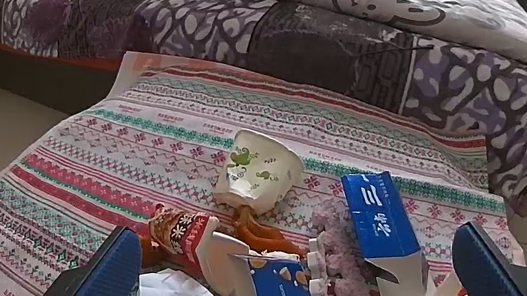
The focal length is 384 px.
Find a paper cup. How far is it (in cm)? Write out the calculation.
Position in the image: (262, 172)
Edges: (225, 162), (291, 188)
Size in the image = √((291 - 225)² + (188 - 162)²) = 71 px
Real size ≈ 7.3 cm
Distance = focal length · real size / size in the image = 384 · 7.3 / 71 = 39.5 cm
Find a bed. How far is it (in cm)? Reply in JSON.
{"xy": [243, 4], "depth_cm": 68.7}
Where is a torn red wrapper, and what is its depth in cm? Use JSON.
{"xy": [181, 234], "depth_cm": 27.6}
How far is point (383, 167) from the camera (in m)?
0.459
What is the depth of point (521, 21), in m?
0.649
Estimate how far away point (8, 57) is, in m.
0.921
